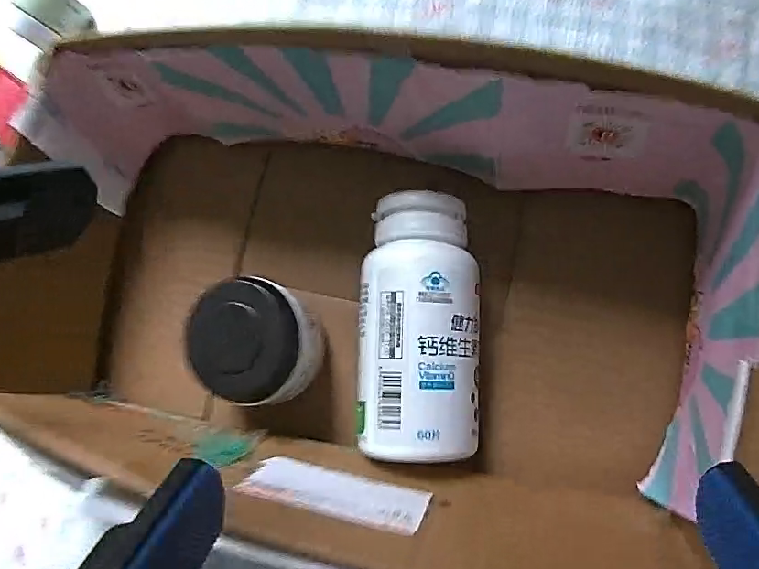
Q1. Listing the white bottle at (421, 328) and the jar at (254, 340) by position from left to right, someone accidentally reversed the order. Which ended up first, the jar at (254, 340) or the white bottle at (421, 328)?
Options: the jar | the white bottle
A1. the white bottle

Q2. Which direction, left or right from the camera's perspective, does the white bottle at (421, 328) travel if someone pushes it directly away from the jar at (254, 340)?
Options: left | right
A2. right

